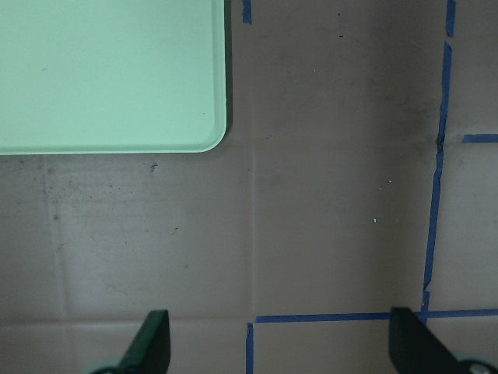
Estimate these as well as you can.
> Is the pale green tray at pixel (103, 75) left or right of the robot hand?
left
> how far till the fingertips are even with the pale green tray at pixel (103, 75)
approx. 26.6 centimeters
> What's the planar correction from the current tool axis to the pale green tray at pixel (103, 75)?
18.2 centimeters to the left; 15.8 centimeters up
